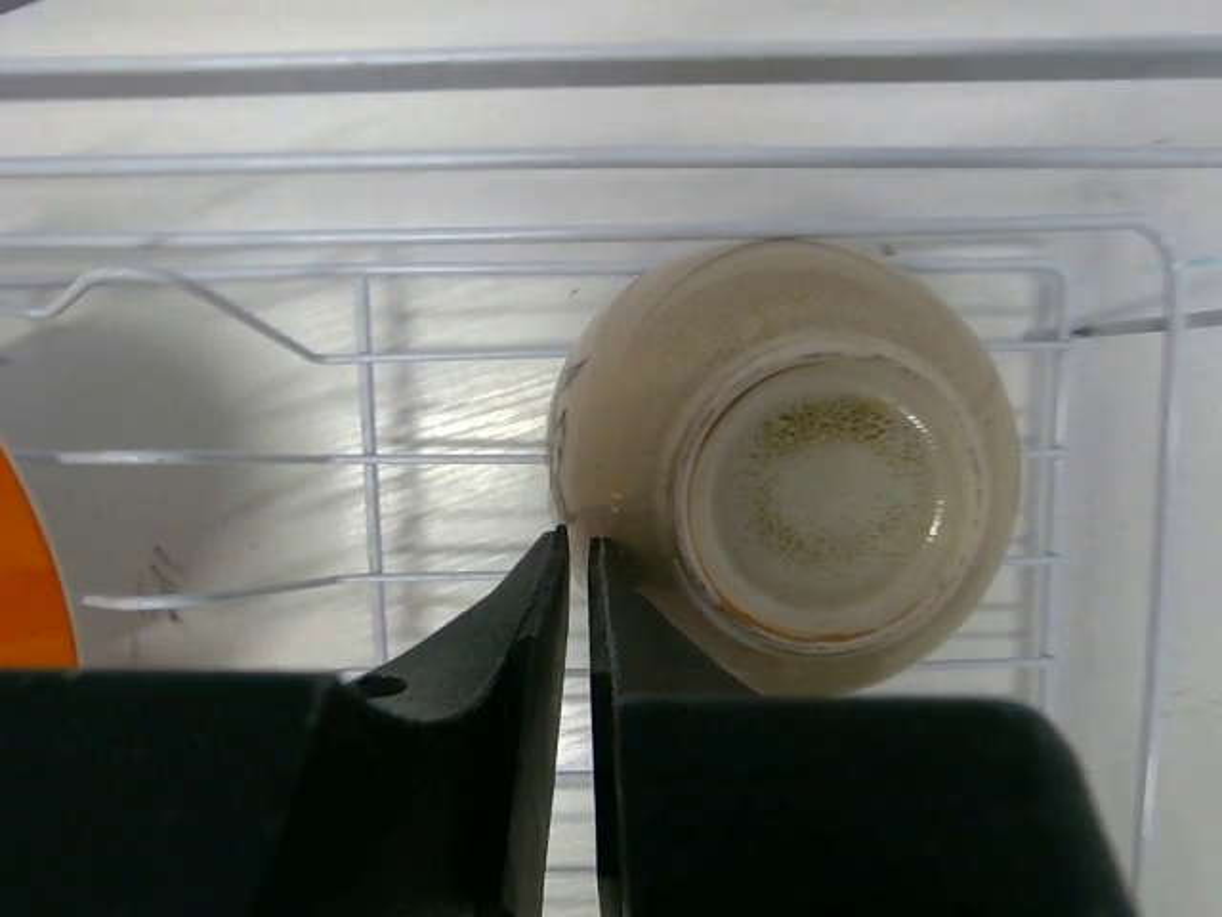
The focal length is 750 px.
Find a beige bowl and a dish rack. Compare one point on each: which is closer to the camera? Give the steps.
Beige bowl: at (783, 425), depth ≈ 13.4 cm
Dish rack: at (1020, 262), depth ≈ 21.8 cm
Depths: 13.4 < 21.8
Closer: beige bowl
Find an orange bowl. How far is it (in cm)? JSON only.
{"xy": [35, 621], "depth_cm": 14.7}
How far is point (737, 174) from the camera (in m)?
0.216
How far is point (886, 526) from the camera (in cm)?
13.8
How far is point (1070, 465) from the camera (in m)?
0.224
